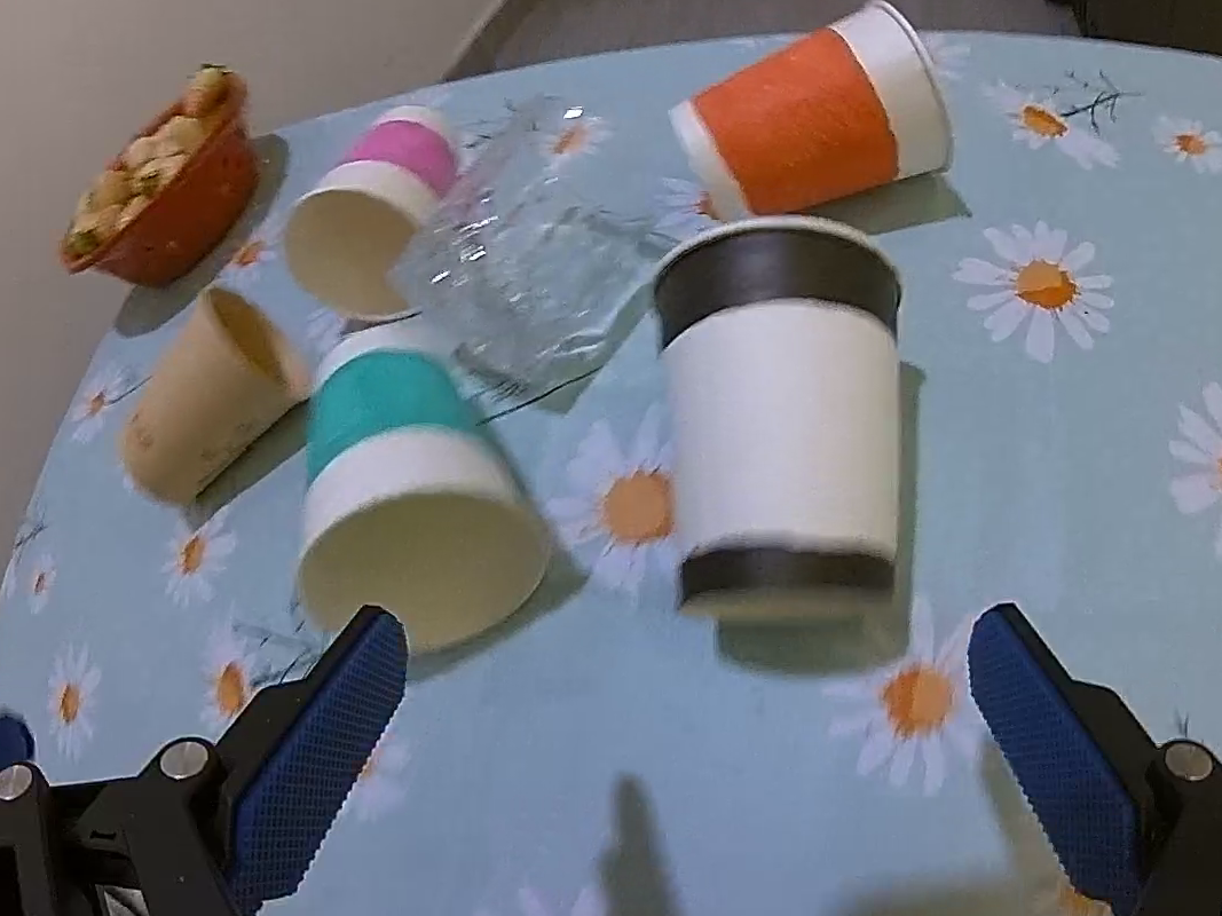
Does the black-banded white cup located at (777, 315) measure less than 0.1 m from side to side? Reply YES or NO.
YES
how long is the thing, the black-banded white cup located at (777, 315)
0.098 m
Which one is closer up, the pink cup located at (356, 221) or the black-banded white cup located at (777, 315)?
The black-banded white cup
